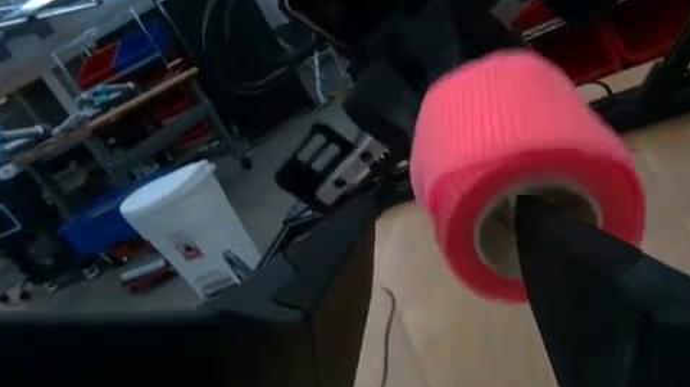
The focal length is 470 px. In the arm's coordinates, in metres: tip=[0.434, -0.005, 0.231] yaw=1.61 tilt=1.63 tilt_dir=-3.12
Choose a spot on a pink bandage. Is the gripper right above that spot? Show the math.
Pink bandage: at (529, 166)
Where the gripper would land: (450, 216)
Offset right in the picture: about 0.020 m
Offset up in the picture: about -0.008 m (measured in the arm's xy plane; from this camera angle, the point appears above the landing spot)
Picture right, in the arm's axes = (cos(yaw), sin(yaw)) = (cos(1.61), sin(1.61)) = (-0.039, 0.999)
Picture up, in the arm's axes = (-sin(yaw), cos(yaw)) = (-0.999, -0.039)
Move = offset right * picture right + offset up * picture up = 0.020 * (-0.039, 0.999) + (-0.008) * (-0.999, -0.039) = (0.007, 0.020) m
Target = tip + move = (0.434, -0.005) + (0.007, 0.020) = (0.441, 0.015) m
Distance to move = sqrt(0.007^2 + 0.020^2) = 0.021 m
Lined up (within 0.02 m)? 0.021 >= 0.02, so no
